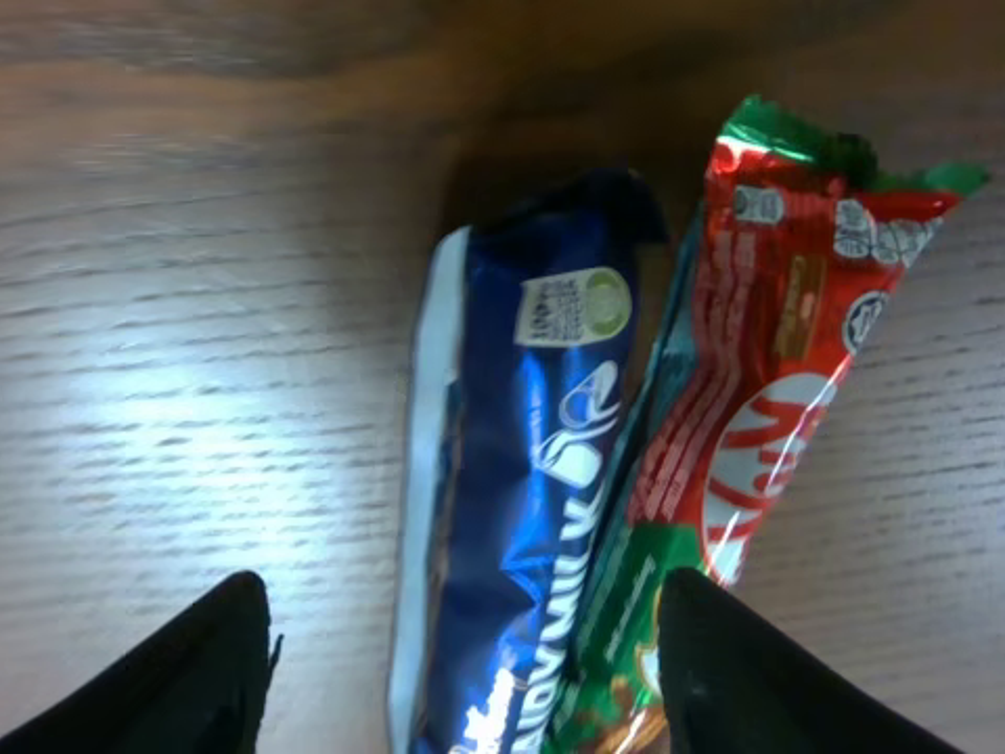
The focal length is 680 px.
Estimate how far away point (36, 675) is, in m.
0.15
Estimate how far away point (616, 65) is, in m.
0.10
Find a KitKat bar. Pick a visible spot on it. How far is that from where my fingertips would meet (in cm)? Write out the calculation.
Where the fingertips would meet: pixel (453, 623), depth ≈ 9.5 cm
KitKat bar: pixel (817, 227), depth ≈ 9.2 cm
Ahead = object depth - fingertip depth = 9.2 - 9.5 = -0.3 cm
Right of the fingertips ≈ 5.0 cm
Down from the fingertips ≈ -5.5 cm
Straight-line distance = √(ahead² + right² + down²) = √((-0.3)² + 5.0² + (-5.5)²) = 7.4 cm
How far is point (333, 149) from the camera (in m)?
0.11
